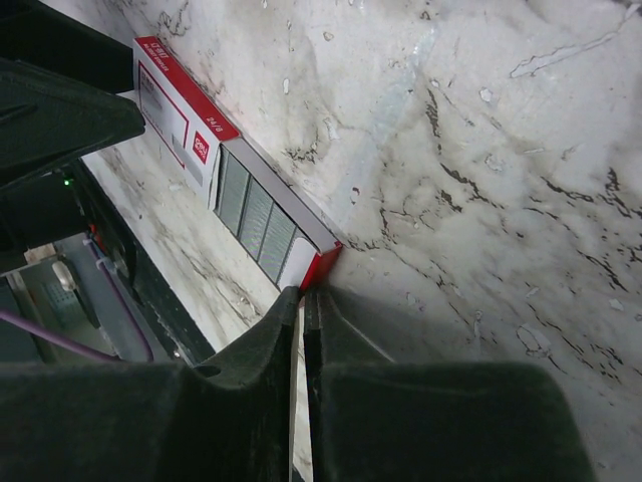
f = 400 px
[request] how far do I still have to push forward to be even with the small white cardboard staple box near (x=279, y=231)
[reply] 0.5 in
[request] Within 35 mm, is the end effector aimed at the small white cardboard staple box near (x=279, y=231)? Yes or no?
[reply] yes
